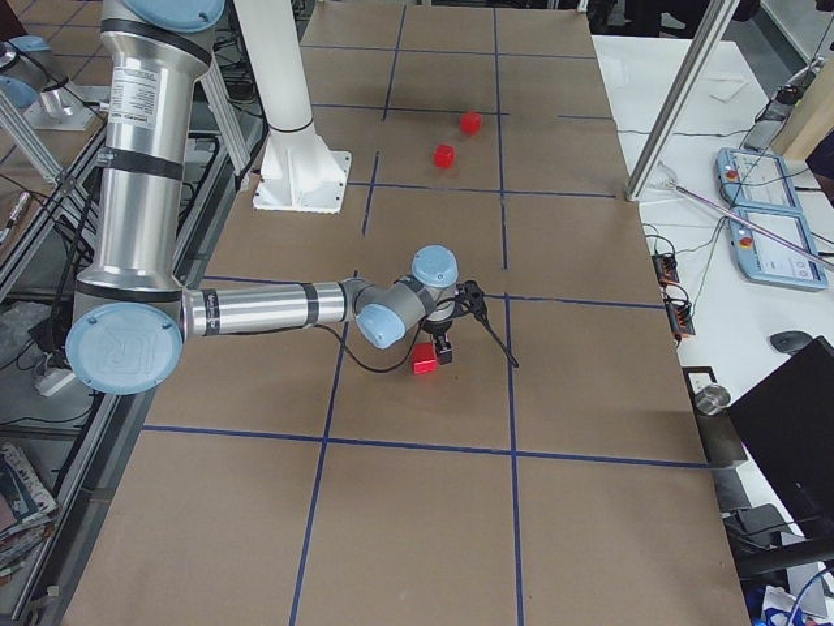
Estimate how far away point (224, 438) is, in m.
1.025
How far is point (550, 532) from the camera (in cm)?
91.9
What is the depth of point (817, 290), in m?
1.379
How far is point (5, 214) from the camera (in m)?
1.413
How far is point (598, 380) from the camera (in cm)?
110.4
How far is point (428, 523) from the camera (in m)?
0.930
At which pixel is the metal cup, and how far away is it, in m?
(712, 399), 1.085 m
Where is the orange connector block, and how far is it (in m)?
(665, 262), 1.386 m
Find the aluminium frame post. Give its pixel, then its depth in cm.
(716, 20), 101.7 cm
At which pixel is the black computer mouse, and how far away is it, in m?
(790, 342), 1.258 m
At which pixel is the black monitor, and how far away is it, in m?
(786, 423), 0.858 m
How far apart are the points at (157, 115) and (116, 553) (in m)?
0.811
